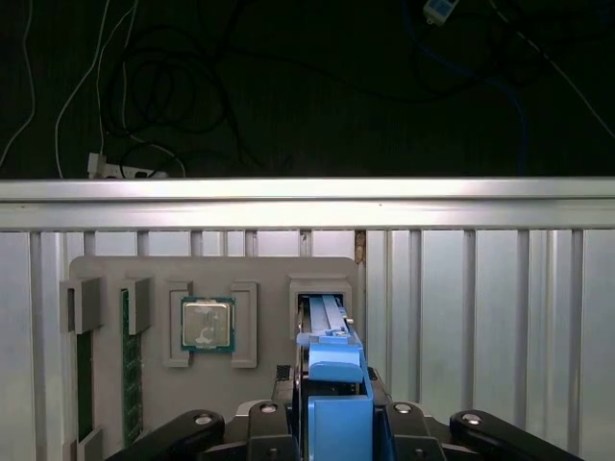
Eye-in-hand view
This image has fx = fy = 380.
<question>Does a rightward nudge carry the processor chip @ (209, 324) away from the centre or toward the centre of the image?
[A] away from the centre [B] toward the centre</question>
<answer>B</answer>
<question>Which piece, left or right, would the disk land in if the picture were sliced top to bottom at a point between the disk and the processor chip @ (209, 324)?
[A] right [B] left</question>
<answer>A</answer>
